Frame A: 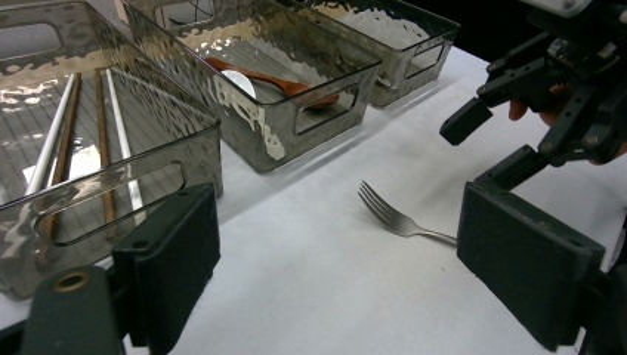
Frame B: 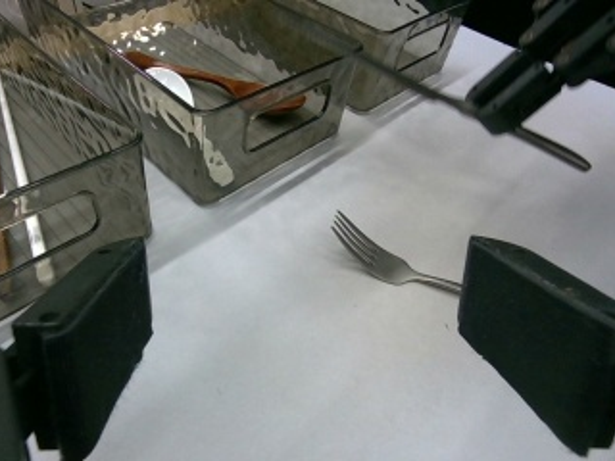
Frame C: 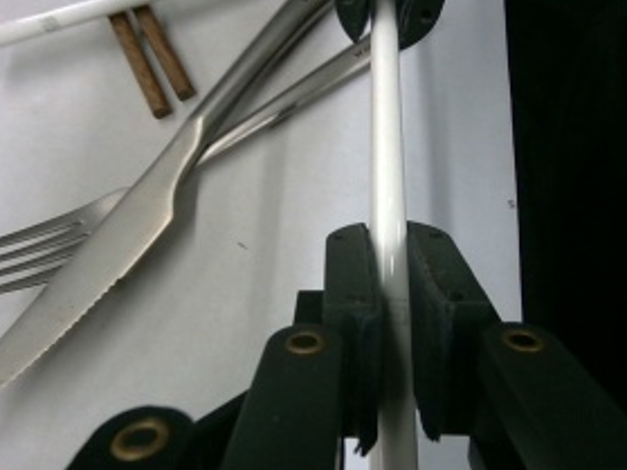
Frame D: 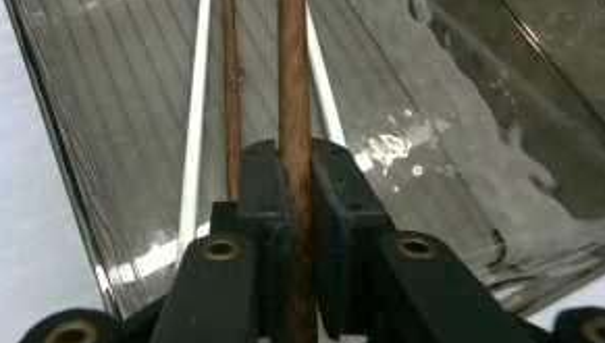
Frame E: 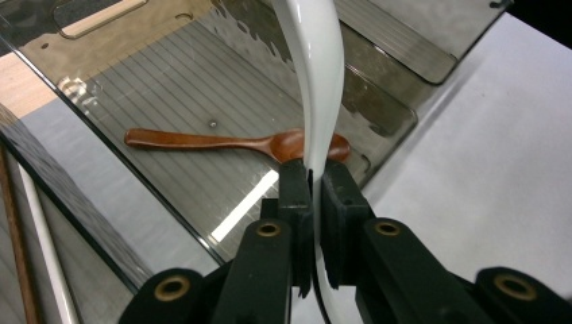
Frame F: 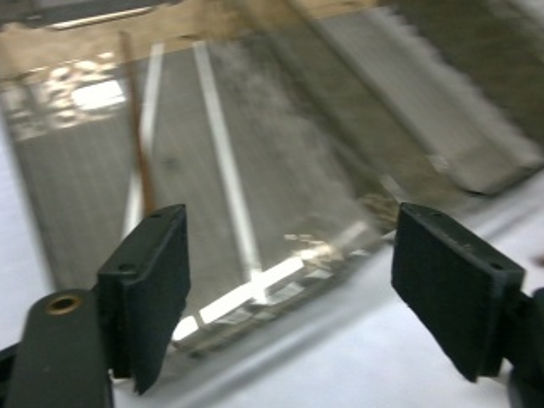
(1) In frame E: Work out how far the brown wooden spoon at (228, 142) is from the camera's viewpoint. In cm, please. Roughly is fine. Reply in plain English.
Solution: The camera is 24 cm from the brown wooden spoon at (228, 142).
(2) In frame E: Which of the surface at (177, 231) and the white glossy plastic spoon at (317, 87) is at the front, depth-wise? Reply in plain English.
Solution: Pretty sure it's the white glossy plastic spoon at (317, 87).
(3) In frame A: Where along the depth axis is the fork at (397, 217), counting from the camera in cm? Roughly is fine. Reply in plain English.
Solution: Depth: 28 cm.
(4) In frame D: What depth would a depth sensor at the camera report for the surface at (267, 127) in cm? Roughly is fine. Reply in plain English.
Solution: Its depth is about 21 cm.
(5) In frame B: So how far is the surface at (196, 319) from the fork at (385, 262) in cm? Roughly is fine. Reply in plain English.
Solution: Close to 12 cm.
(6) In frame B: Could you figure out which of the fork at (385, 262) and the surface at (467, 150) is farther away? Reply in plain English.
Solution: It would be the surface at (467, 150).
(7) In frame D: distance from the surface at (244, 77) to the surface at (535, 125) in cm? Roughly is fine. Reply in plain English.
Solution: They're about 12 cm apart.
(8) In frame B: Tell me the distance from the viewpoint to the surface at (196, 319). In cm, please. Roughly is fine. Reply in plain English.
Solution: It's roughly 23 cm from the lens.
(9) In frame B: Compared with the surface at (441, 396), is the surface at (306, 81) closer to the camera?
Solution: No
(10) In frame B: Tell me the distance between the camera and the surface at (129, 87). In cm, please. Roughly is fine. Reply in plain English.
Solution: The depth is 27 cm.
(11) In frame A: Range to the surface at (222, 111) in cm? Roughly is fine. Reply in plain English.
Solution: The camera is 29 cm from the surface at (222, 111).
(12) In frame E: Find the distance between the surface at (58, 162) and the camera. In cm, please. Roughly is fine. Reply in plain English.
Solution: It's 23 cm away.
